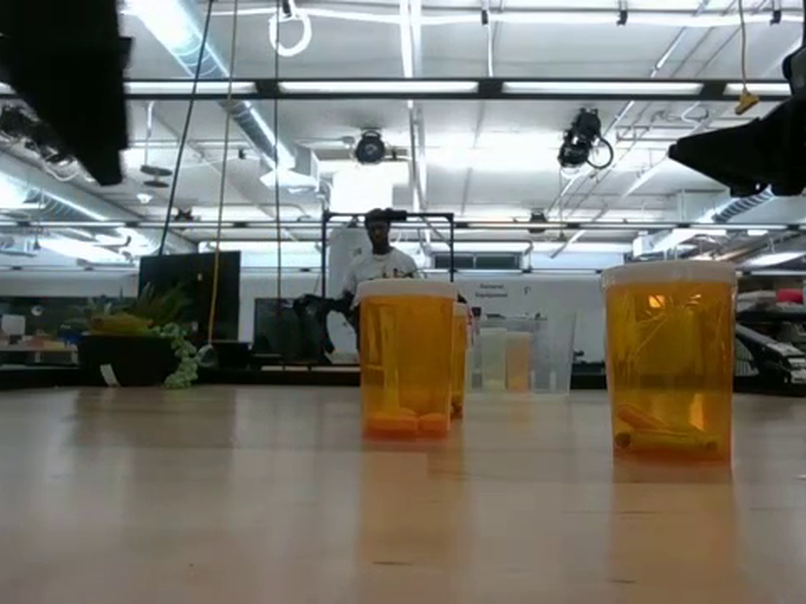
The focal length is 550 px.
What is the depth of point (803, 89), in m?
0.428
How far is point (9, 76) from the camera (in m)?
0.240
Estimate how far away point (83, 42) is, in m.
0.194
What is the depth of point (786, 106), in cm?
38.7
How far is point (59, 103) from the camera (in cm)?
24.0
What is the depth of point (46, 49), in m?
0.189
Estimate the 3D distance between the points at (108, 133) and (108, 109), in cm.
0.8
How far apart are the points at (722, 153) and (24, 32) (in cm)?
42.7
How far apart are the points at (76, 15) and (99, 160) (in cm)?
6.6
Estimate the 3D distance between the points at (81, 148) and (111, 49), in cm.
6.0
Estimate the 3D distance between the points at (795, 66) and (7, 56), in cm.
51.3
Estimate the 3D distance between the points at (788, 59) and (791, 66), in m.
0.008
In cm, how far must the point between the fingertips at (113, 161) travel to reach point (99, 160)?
2.3
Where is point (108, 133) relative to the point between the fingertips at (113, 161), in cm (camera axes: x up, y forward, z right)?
0.5, -2.3, 1.1
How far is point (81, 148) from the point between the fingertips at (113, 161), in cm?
2.7
